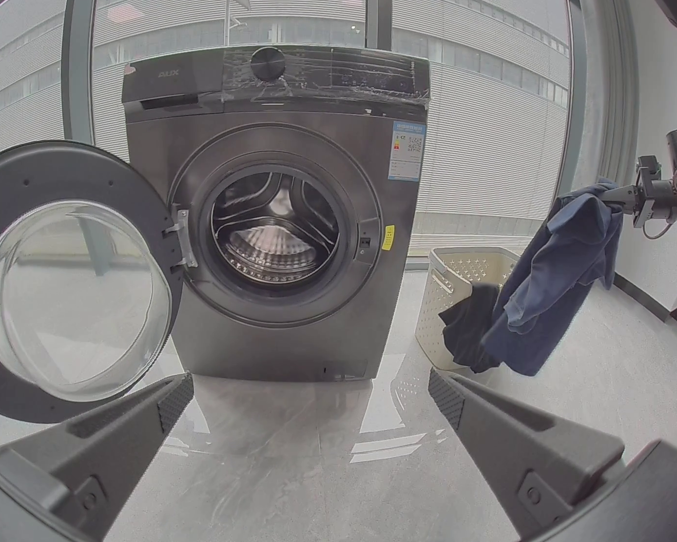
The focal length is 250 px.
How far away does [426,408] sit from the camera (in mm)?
692

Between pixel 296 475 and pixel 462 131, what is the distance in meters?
1.594

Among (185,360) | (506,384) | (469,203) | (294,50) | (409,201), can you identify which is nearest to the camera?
(294,50)

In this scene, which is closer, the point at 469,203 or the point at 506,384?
the point at 506,384

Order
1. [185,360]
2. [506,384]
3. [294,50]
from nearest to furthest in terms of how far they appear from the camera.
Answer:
[294,50] < [185,360] < [506,384]

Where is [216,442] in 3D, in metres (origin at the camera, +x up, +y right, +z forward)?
(-0.441, -0.291, 0.526)

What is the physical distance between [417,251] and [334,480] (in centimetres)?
126.2

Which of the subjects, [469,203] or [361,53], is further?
[469,203]

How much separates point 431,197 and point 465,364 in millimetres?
964

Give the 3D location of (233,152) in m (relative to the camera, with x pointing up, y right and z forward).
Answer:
(0.215, -0.188, 0.403)

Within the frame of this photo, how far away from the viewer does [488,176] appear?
1.342 metres

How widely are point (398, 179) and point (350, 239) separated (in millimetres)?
154

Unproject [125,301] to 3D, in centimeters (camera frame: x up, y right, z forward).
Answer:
(-5.8, -34.1, 32.3)

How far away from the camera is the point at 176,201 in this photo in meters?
0.431

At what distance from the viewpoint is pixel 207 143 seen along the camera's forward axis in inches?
15.14

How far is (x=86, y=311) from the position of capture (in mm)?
273

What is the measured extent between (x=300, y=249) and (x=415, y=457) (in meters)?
0.673

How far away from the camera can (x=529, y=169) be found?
1.366 metres

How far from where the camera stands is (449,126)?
1169mm

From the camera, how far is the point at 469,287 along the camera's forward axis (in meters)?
0.658

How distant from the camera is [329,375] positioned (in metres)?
0.719

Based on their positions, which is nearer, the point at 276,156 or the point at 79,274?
the point at 79,274

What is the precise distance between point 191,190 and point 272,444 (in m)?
0.623
